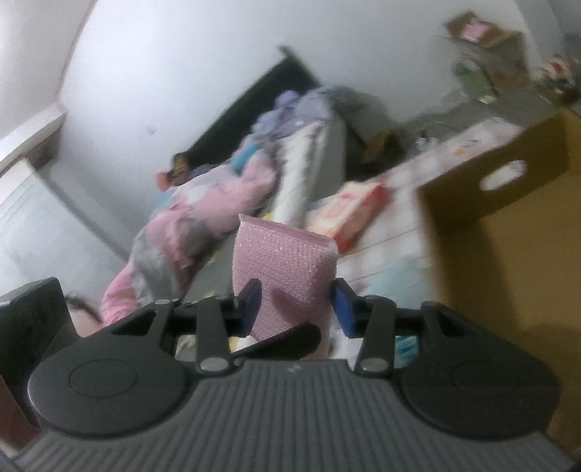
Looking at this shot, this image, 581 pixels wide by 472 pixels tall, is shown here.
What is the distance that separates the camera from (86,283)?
2.213m

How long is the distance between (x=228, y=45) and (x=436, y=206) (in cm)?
199.1

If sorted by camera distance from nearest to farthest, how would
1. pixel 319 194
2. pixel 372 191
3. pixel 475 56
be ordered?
pixel 372 191
pixel 319 194
pixel 475 56

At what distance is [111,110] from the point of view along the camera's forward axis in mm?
2220

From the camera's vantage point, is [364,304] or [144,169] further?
[144,169]

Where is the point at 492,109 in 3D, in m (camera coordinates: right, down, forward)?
(1.138, -0.658, 1.169)

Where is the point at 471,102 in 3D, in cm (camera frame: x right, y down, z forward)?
(111.9, -76.5, 133.9)

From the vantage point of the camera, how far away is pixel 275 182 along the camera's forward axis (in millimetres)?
1116

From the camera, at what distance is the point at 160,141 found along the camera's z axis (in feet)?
7.903

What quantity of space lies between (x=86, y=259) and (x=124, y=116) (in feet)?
5.275

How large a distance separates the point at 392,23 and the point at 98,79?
109.70 inches

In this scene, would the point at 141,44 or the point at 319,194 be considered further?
the point at 141,44

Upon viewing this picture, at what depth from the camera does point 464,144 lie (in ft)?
1.681

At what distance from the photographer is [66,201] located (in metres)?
2.736

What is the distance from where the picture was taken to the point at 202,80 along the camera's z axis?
1.915m

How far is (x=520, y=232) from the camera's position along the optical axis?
29.4cm

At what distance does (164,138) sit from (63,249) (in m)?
1.686

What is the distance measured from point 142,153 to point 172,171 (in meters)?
0.531

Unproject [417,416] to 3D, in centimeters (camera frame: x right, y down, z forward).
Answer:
(2.4, 3.8, 4.0)

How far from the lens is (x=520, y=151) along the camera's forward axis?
0.272 meters

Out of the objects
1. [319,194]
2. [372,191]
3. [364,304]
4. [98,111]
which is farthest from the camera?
[98,111]

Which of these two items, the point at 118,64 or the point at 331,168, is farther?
the point at 118,64

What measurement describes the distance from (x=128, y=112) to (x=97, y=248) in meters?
1.558
